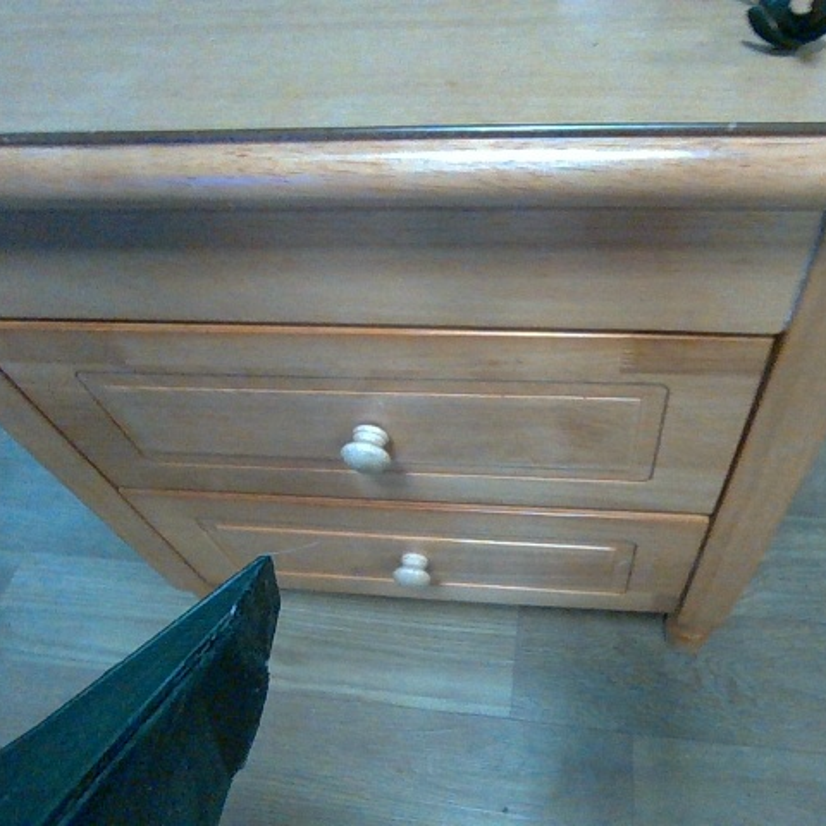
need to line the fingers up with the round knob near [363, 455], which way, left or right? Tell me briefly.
It's left for the round knob near [363, 455].

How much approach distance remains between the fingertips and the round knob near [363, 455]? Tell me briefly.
Approximately 7.9 inches.

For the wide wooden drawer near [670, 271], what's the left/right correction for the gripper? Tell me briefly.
2.2 inches right, approximately.

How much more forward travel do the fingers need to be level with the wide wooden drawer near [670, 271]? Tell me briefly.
6.4 inches along the approach axis.

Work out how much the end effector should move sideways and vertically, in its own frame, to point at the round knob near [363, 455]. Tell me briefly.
The gripper should go 2.7 inches left and 4.3 inches down.

